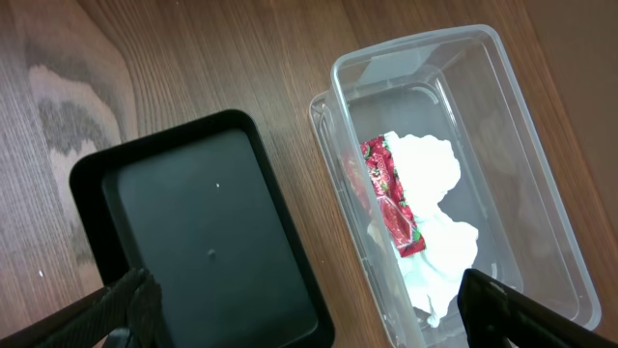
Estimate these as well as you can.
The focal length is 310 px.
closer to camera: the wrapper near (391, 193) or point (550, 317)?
point (550, 317)

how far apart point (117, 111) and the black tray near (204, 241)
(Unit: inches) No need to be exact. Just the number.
7

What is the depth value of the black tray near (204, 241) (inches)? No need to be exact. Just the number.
14

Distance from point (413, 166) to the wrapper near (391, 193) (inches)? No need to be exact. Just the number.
2

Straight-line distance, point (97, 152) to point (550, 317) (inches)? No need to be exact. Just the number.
15

